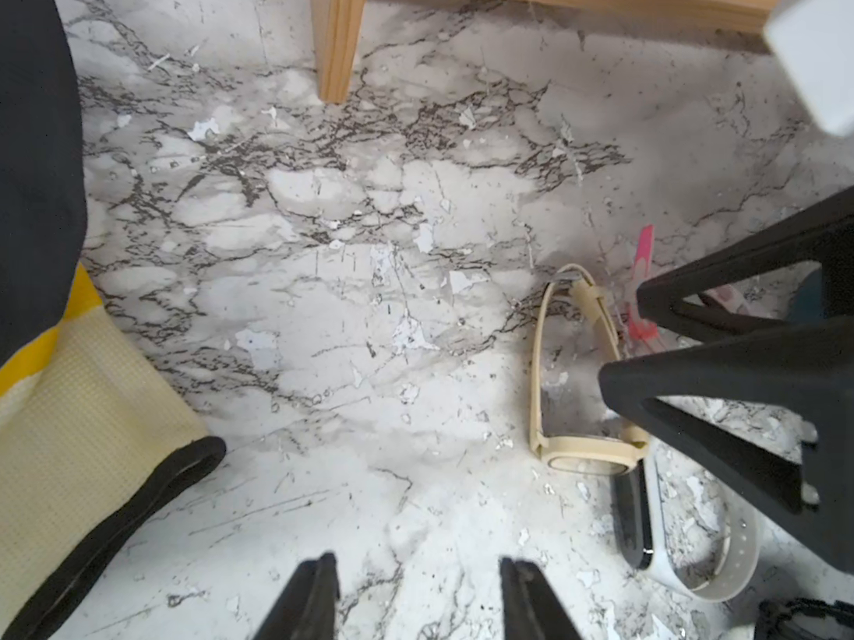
Query: need to line the fingers up with the beige watch, which way, left or right?
Result: Right.
